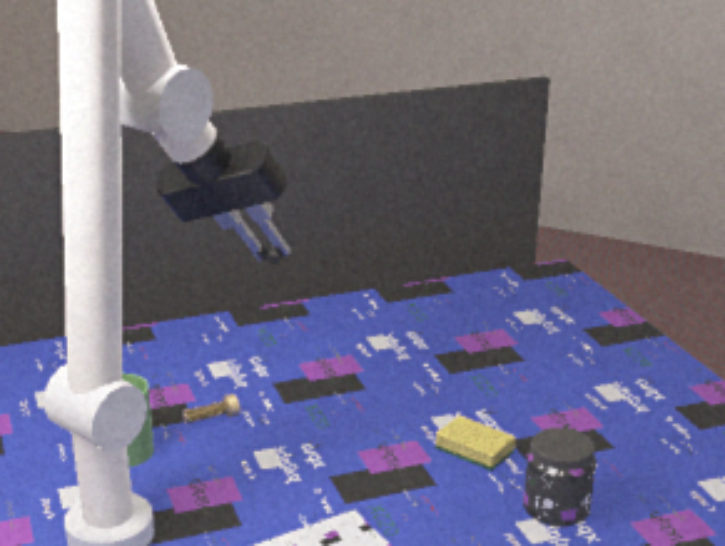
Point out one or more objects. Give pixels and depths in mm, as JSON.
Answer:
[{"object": "jar", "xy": [559, 477], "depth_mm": 1352}, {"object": "sponge", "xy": [474, 442], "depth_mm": 1508}]

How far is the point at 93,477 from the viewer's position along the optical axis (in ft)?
4.23

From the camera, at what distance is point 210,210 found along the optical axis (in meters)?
1.36

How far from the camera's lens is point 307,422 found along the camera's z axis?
1.60 metres

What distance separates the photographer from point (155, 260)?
1972mm

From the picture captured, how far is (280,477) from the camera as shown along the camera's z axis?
1.48 metres

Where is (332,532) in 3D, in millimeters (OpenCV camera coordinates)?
(-36, 308, 1374)

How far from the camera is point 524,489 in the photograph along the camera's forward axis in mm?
1412

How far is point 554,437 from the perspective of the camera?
1.39 meters

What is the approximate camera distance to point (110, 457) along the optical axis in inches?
50.58

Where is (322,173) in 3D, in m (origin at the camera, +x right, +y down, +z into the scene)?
(-0.069, -0.169, 2.019)
